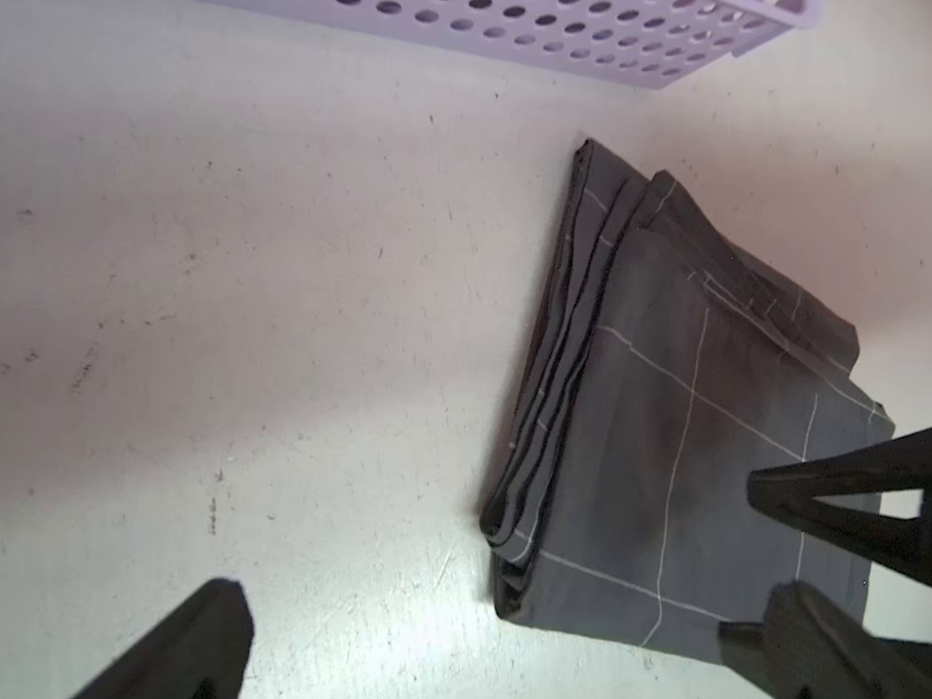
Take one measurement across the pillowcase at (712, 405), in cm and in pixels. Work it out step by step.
Actual size ≈ 20.0 cm
Opposite edges: (645, 647), (754, 257)
Size in pixels = sqrt((754 - 645)^2 + (647 - 257)^2) = 405 px
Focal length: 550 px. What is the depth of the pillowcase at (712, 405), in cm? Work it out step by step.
Depth = focal length * actual size / size in pixels = 550 * 20.0 / 405 = 27.2 cm
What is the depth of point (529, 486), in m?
0.220
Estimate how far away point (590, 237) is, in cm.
25.6
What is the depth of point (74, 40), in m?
0.165
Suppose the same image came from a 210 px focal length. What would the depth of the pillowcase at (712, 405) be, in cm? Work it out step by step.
Depth = focal length * actual size / size in pixels = 210 * 20.0 / 405 = 10.4 cm
